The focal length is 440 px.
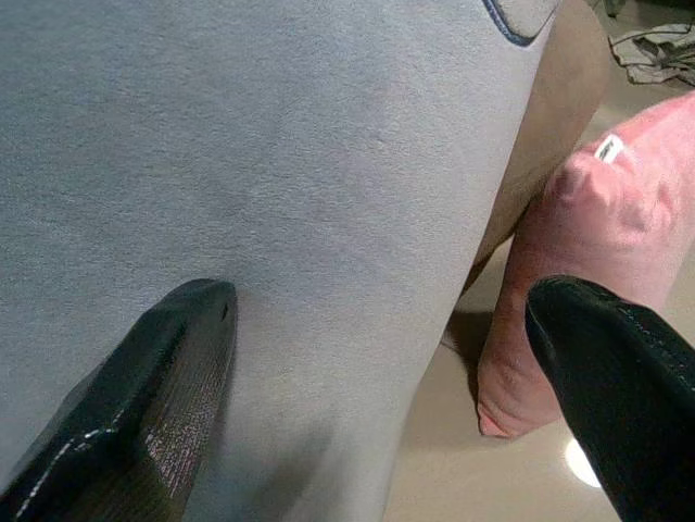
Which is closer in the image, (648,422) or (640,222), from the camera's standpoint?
(648,422)

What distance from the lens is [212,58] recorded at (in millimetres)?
83

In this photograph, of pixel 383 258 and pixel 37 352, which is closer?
pixel 37 352

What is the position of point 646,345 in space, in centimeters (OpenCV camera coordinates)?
(4.7, 1.4, 6.8)

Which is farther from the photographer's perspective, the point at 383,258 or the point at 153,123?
the point at 383,258

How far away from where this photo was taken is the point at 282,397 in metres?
0.130

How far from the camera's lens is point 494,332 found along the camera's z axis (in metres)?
0.512

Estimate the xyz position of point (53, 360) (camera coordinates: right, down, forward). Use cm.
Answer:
(-6.8, 2.4, 10.2)

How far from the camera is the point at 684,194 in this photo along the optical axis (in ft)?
1.311

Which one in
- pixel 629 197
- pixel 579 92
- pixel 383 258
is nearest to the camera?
pixel 383 258

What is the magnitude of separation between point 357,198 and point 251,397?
0.063m

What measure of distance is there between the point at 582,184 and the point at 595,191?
0.012m

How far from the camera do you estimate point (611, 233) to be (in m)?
0.359

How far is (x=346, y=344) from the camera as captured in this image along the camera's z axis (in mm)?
137

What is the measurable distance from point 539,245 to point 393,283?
12.13 inches

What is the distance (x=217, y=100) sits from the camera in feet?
0.285

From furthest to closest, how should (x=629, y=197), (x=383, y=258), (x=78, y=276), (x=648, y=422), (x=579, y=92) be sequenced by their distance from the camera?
1. (x=579, y=92)
2. (x=629, y=197)
3. (x=383, y=258)
4. (x=78, y=276)
5. (x=648, y=422)

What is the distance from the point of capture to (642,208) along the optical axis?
361mm

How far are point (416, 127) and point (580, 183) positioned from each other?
28.4 centimetres

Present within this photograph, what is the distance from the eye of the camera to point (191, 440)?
0.074 m

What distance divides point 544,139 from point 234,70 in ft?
1.160

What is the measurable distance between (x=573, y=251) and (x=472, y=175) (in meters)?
0.280

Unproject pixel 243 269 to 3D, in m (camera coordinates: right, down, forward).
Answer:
(-0.025, 0.003, 0.107)
